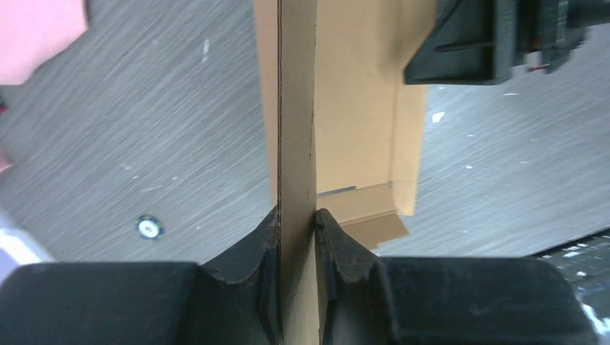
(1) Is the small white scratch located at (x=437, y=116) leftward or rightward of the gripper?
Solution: Looks like right.
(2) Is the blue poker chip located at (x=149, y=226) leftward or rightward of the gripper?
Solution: Looks like left.
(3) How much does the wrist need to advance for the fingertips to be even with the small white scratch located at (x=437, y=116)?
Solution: 154 millimetres or so.
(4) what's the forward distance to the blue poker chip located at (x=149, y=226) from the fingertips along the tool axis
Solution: About 135 millimetres, forward only.
